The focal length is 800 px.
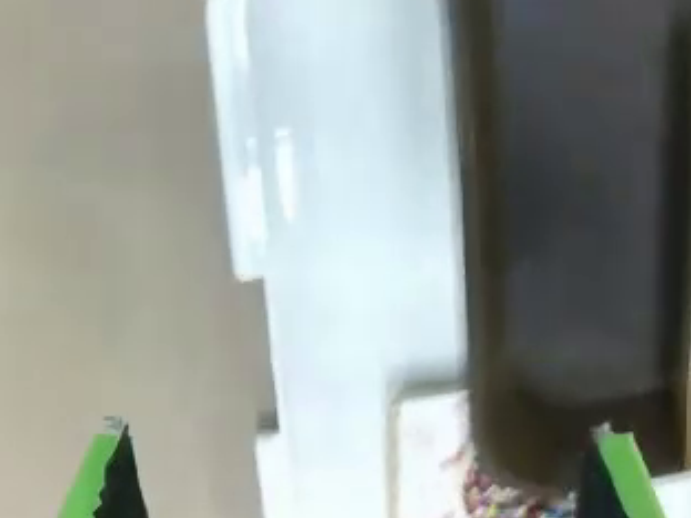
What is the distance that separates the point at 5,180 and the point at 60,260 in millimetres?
55

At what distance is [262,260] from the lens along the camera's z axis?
1.373 ft

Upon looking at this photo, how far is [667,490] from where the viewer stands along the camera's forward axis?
0.509 metres

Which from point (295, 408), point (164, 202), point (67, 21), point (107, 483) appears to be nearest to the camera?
point (107, 483)

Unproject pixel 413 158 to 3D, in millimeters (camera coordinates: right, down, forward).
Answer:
(36, -54, 425)

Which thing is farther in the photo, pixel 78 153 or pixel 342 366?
pixel 342 366

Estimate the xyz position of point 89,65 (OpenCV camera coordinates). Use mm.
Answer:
(-135, -102, 402)

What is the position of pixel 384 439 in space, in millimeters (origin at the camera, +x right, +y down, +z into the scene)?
(24, 110, 481)

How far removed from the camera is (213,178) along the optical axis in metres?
0.426

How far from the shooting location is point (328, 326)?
17.87 inches

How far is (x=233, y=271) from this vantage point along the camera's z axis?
417 mm

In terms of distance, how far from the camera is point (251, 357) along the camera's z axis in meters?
0.462

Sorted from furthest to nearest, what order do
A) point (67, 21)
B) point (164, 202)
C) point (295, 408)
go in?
point (295, 408)
point (164, 202)
point (67, 21)

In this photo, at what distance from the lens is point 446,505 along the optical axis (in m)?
0.497

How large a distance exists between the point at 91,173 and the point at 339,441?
0.215 m

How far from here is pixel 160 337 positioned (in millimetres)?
455

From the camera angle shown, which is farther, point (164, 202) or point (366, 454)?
point (366, 454)

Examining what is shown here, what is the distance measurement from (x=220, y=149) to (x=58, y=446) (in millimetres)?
216

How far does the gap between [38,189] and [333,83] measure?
0.566ft

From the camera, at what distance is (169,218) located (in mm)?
432

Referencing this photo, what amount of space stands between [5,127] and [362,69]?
0.646 feet

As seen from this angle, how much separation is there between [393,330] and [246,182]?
12.3cm

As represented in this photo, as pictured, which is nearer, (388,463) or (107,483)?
(107,483)
